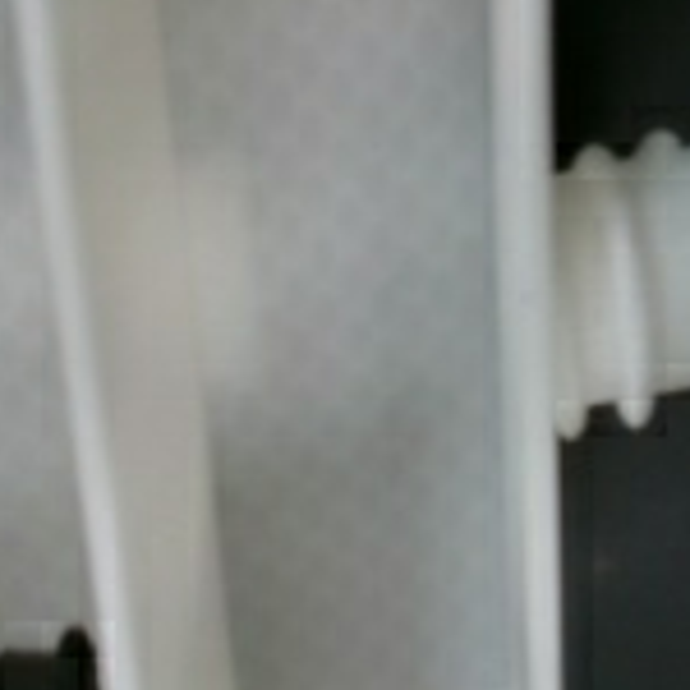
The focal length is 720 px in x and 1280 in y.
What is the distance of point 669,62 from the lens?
4.98 inches

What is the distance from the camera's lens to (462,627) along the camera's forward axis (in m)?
0.151

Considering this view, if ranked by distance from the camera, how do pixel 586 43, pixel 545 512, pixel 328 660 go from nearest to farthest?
1. pixel 545 512
2. pixel 586 43
3. pixel 328 660

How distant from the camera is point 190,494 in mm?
139

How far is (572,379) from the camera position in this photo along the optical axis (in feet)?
0.330

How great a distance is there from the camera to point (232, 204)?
139 millimetres

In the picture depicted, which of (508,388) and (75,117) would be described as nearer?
(75,117)

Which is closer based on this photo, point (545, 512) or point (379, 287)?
point (545, 512)

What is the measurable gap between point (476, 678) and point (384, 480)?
0.032 metres

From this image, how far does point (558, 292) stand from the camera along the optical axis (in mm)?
99

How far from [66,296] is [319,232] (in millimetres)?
50

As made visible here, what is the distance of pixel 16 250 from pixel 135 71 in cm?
3.8

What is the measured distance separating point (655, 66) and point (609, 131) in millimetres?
10

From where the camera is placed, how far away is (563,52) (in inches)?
5.04

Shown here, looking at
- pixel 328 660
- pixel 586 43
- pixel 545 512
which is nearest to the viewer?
pixel 545 512

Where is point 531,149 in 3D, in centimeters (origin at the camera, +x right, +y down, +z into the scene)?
(2.3, -1.4, 8.8)

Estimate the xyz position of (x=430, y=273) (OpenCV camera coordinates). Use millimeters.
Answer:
(16, -8, 138)

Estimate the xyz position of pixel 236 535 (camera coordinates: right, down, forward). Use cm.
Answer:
(-2.2, 2.2, 15.1)

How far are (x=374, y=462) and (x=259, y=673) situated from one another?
3.7 cm

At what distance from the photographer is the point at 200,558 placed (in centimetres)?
14.2

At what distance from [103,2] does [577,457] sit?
97 millimetres

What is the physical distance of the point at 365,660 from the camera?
15.4 centimetres

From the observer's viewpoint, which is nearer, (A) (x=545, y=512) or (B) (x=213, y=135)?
(A) (x=545, y=512)
